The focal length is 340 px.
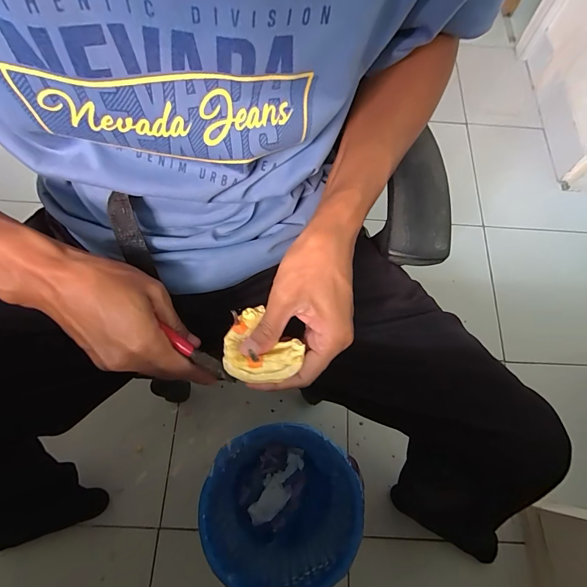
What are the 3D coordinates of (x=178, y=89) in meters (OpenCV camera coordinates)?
(-0.068, -0.119, 0.216)

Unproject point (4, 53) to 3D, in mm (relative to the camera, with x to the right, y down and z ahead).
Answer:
(-146, -119, 186)

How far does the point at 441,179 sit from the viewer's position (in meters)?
0.357

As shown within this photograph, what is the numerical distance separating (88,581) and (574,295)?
59.86 inches

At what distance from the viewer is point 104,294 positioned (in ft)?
0.812

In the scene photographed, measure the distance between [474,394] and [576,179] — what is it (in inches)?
41.92

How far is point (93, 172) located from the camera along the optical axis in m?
0.272

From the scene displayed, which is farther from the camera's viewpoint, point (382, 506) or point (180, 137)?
point (382, 506)

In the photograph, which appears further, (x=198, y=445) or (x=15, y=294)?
(x=198, y=445)

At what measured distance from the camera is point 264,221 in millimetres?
337

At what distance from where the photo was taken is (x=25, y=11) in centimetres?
16.7

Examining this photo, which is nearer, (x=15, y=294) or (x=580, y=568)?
(x=15, y=294)

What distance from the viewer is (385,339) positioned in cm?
37.4

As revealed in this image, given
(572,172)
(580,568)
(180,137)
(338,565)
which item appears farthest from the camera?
(572,172)

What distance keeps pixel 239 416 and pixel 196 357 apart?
56.9 cm

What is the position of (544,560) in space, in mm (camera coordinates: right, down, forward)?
(502, 537, 622)

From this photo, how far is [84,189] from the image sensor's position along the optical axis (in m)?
0.320

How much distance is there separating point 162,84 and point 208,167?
74 millimetres

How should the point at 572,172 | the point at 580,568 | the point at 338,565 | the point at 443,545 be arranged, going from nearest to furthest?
the point at 338,565, the point at 580,568, the point at 443,545, the point at 572,172

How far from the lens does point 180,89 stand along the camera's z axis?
0.216m

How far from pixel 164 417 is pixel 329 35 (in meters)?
0.790

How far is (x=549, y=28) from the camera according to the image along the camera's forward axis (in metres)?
1.236

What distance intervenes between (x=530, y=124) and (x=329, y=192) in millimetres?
1396
